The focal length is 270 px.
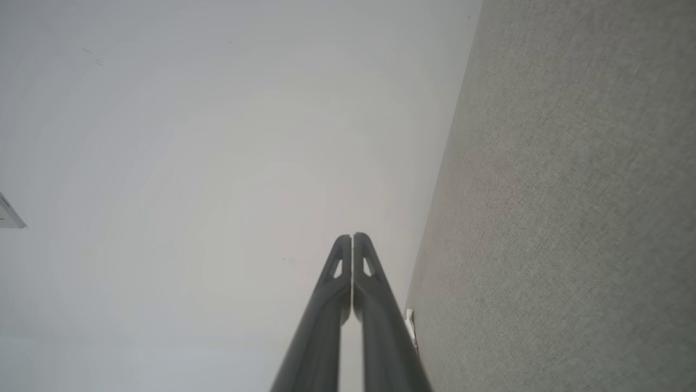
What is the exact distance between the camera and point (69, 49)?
1.516ft

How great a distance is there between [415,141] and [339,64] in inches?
8.90

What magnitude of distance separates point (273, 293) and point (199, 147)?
0.44 meters

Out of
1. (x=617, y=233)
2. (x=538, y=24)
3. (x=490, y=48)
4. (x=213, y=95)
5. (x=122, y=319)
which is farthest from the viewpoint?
(x=122, y=319)

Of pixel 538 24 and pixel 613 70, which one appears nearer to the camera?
pixel 613 70

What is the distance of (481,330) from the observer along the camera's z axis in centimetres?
27.1

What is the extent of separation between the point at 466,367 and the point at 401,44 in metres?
0.52

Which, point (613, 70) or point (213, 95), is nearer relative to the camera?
point (613, 70)

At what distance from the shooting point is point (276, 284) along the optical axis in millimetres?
743

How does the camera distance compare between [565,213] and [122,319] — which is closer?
[565,213]

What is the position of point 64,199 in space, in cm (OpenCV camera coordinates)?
(-66.2, 1.3, 59.8)

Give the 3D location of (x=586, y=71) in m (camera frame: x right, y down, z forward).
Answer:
(0.146, -0.075, 0.156)

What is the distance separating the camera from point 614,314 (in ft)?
0.45

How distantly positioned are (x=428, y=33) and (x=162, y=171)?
617mm

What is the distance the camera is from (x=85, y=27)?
17.63 inches

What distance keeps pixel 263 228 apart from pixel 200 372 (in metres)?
0.60

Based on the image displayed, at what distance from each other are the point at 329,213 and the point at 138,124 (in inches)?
17.46

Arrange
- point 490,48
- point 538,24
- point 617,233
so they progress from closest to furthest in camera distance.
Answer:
point 617,233
point 538,24
point 490,48

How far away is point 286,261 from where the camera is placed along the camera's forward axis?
2.327 feet

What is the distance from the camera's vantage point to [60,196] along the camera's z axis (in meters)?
0.59

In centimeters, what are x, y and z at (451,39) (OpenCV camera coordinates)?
(19.5, -28.9, 49.3)

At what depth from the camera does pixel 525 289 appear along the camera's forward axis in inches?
8.12

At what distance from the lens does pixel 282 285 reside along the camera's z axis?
2.446ft
